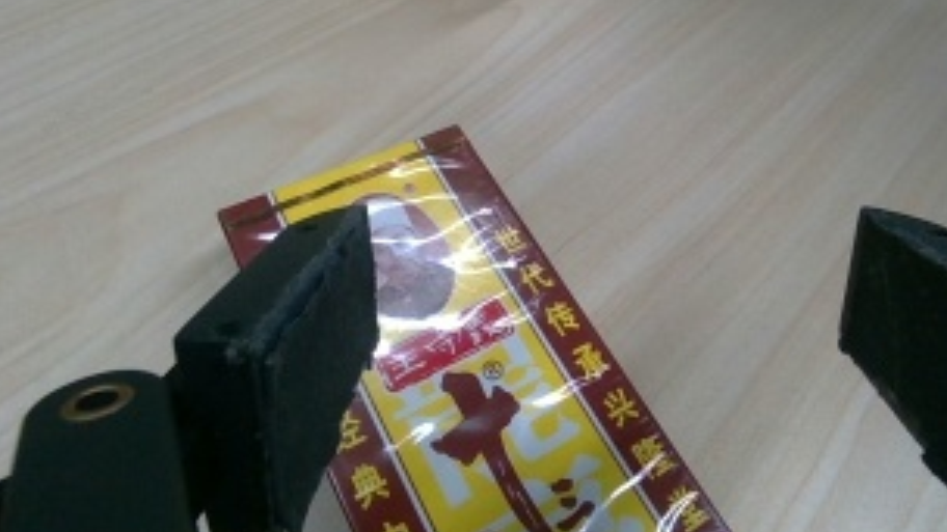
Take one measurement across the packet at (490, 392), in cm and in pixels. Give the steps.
Physical size ~ 5.8 cm
Edge pixels: (336, 495), (590, 326)
Size in the image = sqrt((590 - 336)**2 + (495 - 326)**2) = 305 px
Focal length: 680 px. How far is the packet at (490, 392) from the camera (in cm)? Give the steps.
Distance = focal length * physical size / size in the image = 680 * 5.8 / 305 = 12.9 cm
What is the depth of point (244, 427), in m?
0.066
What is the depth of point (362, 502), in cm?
11.8
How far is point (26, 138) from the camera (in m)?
0.177
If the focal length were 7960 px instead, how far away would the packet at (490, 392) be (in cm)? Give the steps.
Distance = focal length * physical size / size in the image = 7960 * 5.8 / 305 = 151.4 cm
